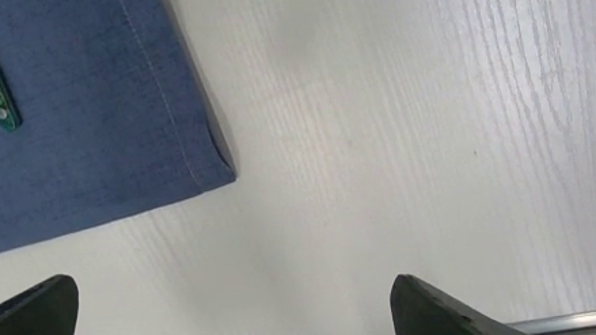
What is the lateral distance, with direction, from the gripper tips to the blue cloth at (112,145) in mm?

left by 73

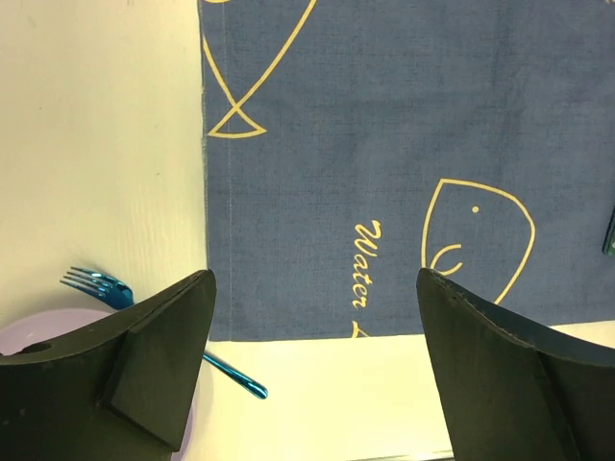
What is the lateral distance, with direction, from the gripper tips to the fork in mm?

left by 196

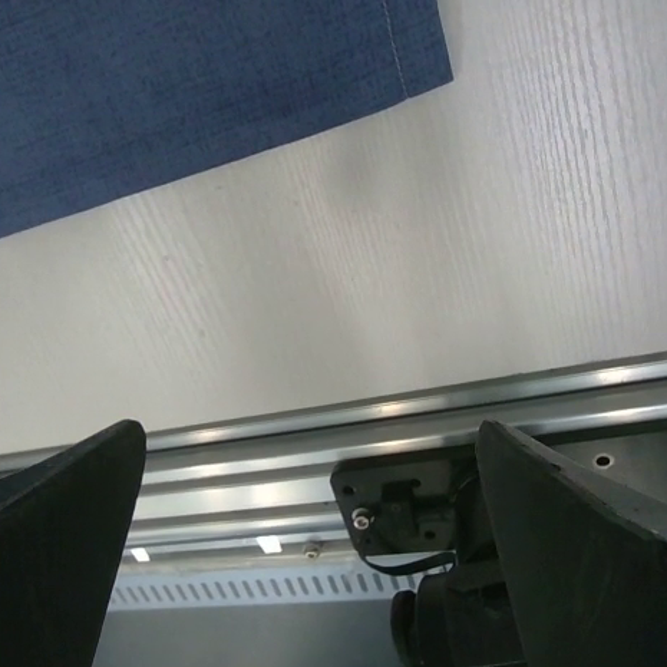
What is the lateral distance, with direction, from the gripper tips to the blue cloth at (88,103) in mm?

left by 105

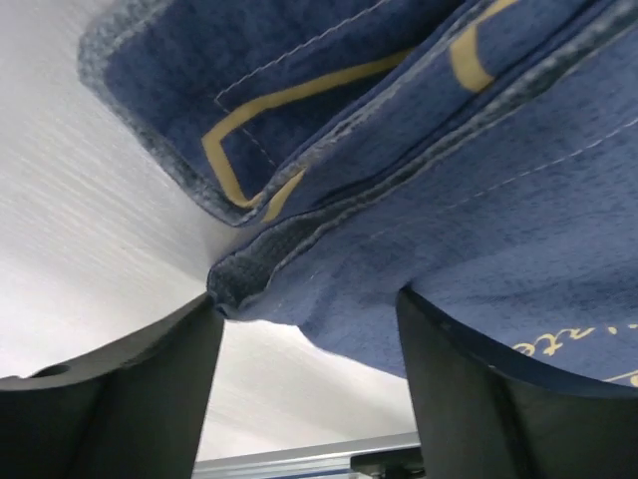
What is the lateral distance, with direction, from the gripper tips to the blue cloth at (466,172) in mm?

right by 40

